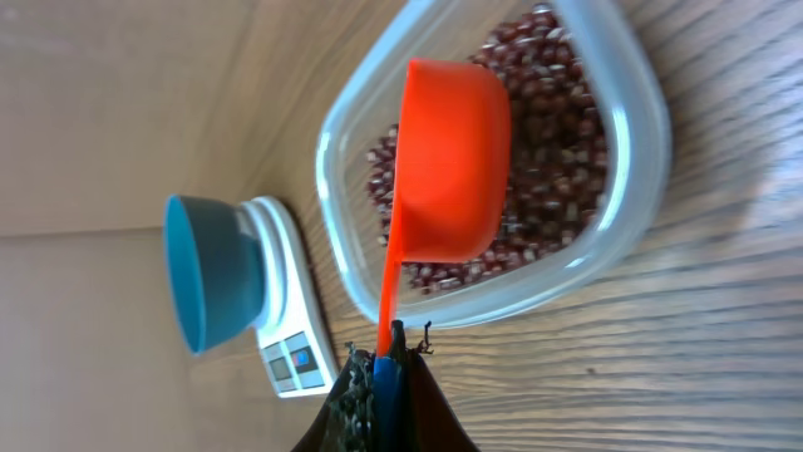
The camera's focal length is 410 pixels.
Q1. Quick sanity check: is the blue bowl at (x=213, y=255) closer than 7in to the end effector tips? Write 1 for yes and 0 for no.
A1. 0

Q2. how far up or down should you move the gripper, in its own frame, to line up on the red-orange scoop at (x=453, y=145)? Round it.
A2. up: 2in

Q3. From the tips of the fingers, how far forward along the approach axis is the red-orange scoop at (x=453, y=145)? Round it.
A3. about 1in

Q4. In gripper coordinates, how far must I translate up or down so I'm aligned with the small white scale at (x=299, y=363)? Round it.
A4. down: 9in

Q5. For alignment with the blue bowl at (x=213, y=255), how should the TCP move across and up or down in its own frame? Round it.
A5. left: 6in / down: 4in

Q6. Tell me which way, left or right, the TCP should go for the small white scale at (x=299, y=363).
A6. left

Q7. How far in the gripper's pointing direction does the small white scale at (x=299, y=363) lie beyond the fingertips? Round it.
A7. about 10in

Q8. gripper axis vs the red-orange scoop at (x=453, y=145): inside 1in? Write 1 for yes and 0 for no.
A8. 0

